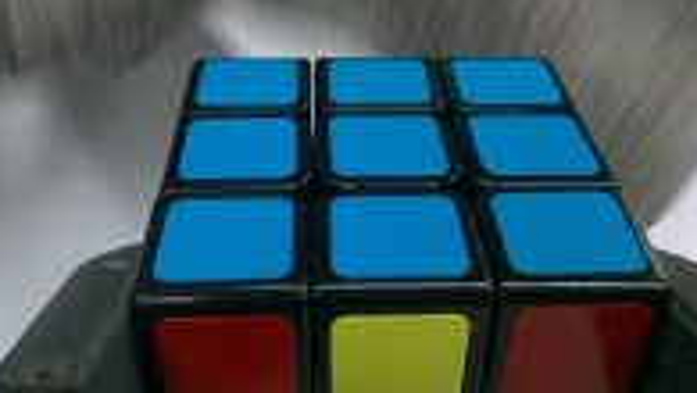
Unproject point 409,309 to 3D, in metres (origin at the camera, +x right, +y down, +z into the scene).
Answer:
(0.006, 0.011, 0.077)

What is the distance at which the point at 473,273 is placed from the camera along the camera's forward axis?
7.8cm

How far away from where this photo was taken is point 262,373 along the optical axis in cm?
8.0

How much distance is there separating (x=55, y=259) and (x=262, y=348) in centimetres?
17.3

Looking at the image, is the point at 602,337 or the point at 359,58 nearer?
the point at 602,337

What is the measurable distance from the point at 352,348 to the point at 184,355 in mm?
17

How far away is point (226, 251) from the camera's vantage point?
0.08 meters

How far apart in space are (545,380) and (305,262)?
29mm

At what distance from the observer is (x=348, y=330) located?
7.8cm

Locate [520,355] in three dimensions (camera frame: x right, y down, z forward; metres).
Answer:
(0.018, 0.017, 0.081)

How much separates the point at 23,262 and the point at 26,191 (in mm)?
31

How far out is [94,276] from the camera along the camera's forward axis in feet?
0.27

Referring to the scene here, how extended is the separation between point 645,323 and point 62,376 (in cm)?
5.7

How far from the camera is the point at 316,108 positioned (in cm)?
10.6

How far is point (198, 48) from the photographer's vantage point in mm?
303

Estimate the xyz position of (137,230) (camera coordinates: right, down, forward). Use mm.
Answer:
(-66, 11, 240)

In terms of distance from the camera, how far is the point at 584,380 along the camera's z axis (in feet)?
0.27

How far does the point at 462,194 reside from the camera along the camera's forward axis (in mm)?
91

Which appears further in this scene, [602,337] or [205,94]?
[205,94]

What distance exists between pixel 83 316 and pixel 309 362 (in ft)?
0.08

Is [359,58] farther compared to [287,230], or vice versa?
[359,58]
